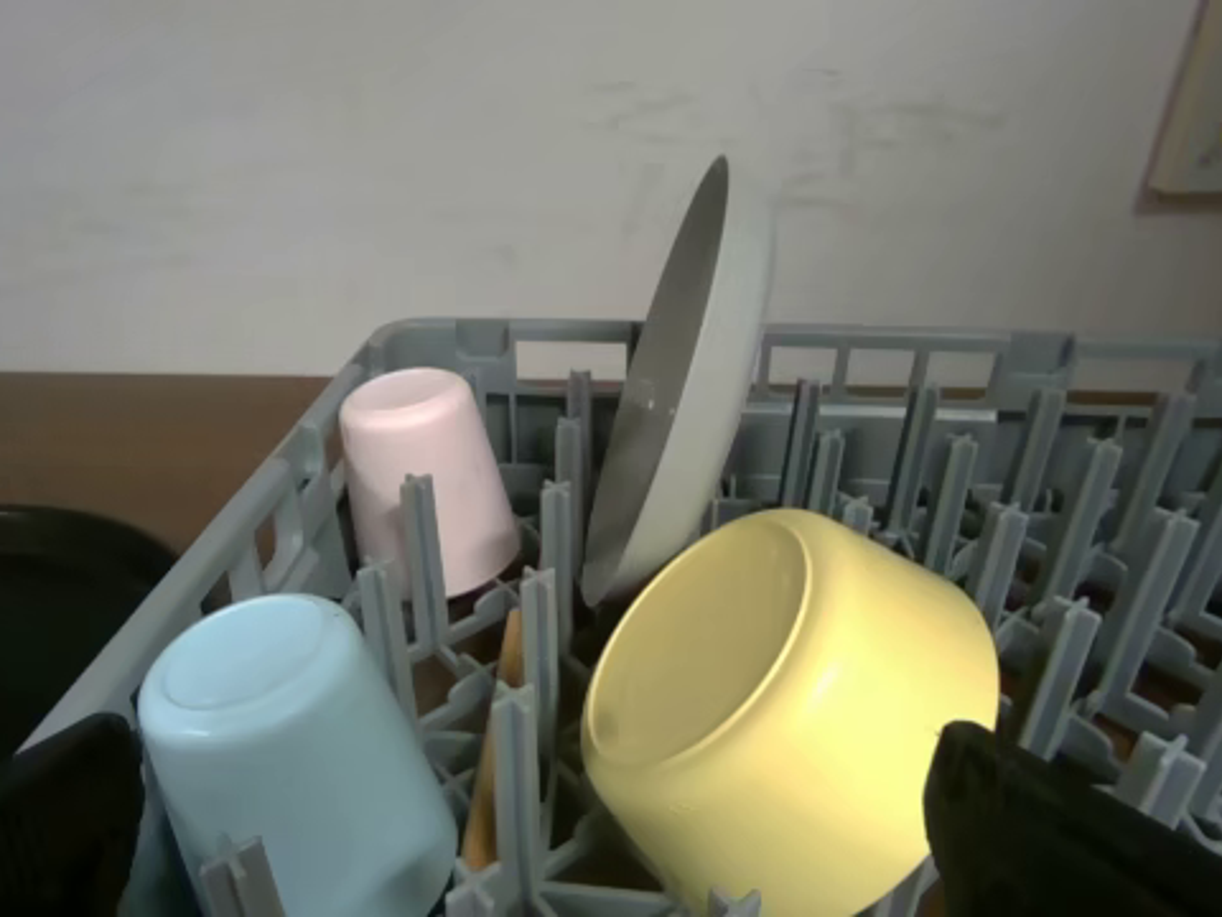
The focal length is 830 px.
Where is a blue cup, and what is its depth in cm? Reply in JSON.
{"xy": [296, 750], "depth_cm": 19.1}
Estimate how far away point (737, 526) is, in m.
0.245
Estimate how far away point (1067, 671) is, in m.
0.248
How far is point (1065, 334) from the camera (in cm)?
40.9
